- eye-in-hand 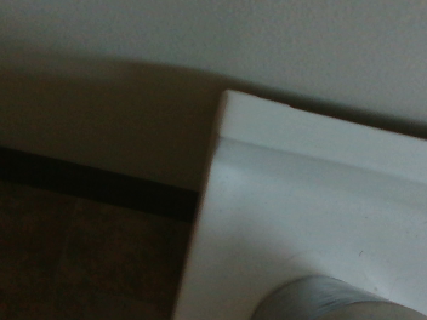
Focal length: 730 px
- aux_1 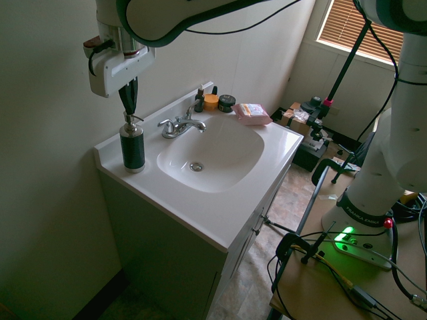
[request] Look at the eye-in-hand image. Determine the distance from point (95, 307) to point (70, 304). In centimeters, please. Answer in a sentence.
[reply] From point (95, 307) to point (70, 304) it is 3.5cm.
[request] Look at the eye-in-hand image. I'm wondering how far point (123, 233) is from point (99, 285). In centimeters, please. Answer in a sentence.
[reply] The direct distance between point (99, 285) and point (123, 233) works out to 8.2cm.
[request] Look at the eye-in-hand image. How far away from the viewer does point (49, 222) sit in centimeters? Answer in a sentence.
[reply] The depth of point (49, 222) is 109.3cm.
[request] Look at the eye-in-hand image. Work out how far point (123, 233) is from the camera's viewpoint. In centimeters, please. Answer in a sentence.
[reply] The range from the camera to point (123, 233) is 109.7cm.
